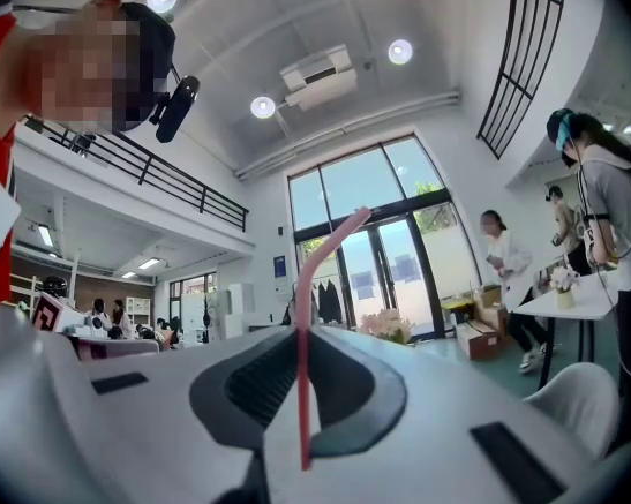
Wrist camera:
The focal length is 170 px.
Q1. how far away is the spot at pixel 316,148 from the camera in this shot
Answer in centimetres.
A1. 376.0

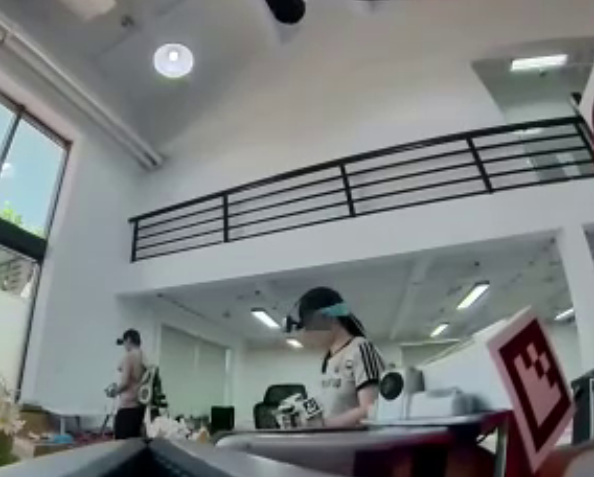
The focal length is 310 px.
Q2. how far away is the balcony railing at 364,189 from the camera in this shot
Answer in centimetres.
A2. 378.4

